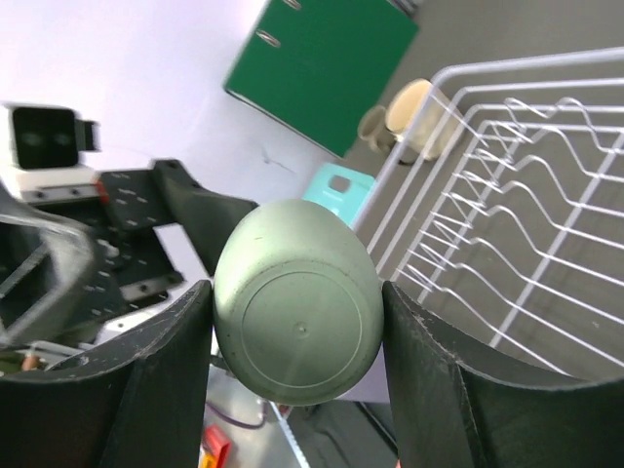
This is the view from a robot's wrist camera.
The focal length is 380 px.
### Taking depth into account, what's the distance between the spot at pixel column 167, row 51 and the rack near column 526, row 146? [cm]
around 64.3 centimetres

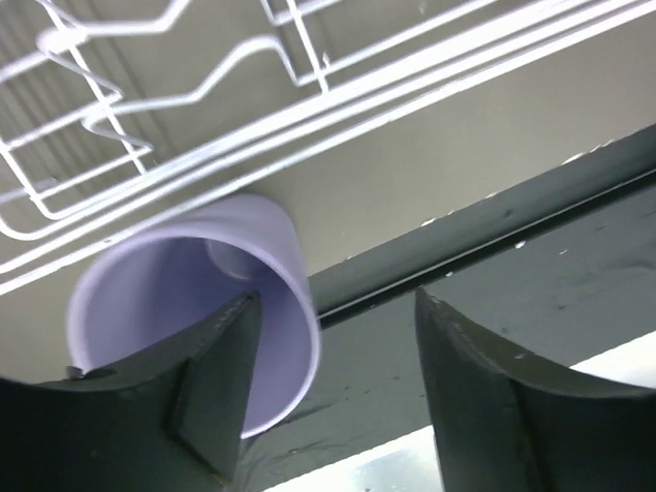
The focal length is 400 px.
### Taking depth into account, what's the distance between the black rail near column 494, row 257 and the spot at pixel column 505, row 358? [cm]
around 21.5 centimetres

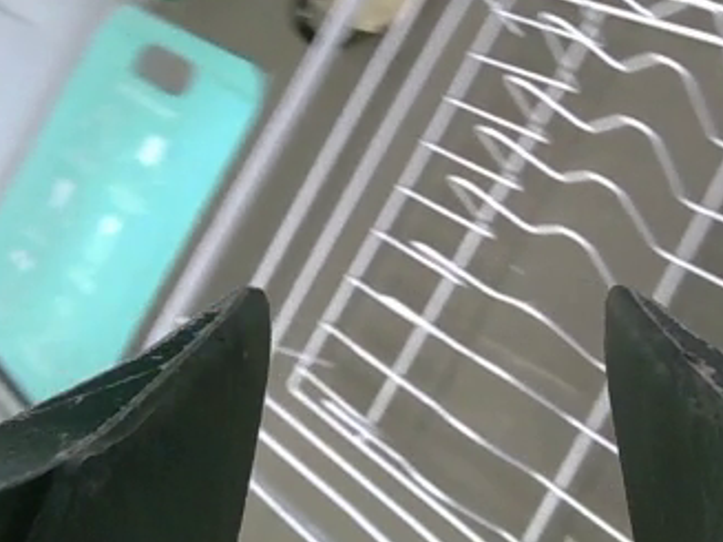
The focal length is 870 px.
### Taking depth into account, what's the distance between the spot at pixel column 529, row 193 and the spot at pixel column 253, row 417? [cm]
around 36.1 centimetres

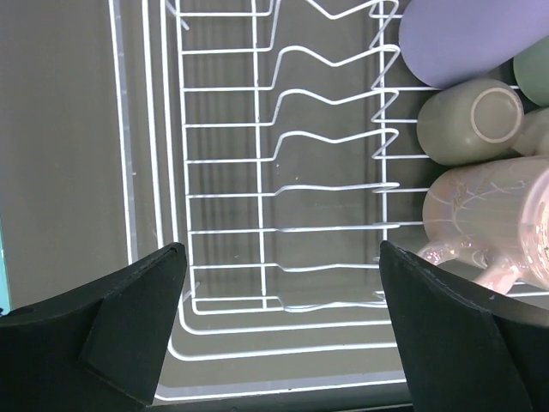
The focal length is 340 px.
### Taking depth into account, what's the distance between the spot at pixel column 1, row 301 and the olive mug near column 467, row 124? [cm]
around 42.3 centimetres

